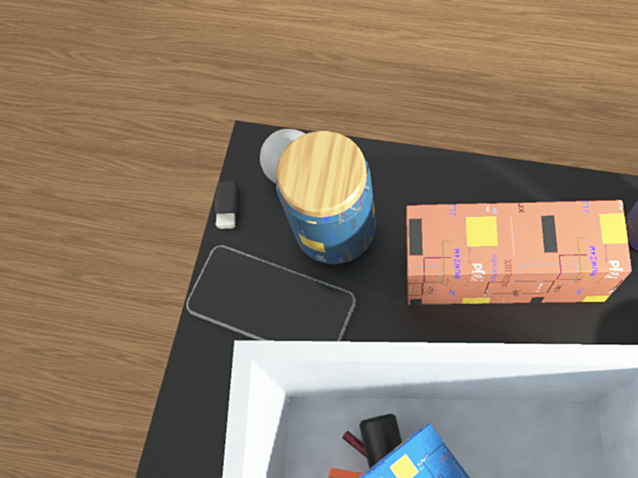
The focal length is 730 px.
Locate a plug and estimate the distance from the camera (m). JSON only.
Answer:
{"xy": [380, 436], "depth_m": 0.593}

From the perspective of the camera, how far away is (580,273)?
591 mm

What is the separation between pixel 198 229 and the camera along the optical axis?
1604 millimetres

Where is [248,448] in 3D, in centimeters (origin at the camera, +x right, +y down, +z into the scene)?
(-4.8, 14.1, 49.9)

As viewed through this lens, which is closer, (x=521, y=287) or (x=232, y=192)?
(x=521, y=287)

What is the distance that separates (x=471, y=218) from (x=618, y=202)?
124 mm

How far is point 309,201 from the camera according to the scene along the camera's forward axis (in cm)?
59.4

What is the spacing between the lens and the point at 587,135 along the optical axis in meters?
1.577

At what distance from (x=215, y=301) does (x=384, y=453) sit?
0.726ft

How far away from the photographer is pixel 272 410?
1.912ft

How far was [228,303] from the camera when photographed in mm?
701

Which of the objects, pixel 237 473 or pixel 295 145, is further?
pixel 295 145

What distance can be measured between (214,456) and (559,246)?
35.3 centimetres

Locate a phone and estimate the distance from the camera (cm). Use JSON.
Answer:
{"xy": [269, 300], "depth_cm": 69.7}

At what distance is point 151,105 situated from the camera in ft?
5.679

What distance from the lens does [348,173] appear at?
1.966 feet

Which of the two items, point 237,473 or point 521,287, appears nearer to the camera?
point 237,473

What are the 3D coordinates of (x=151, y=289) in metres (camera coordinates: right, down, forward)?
(-0.353, 0.107, 1.568)

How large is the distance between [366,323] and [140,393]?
92.9cm
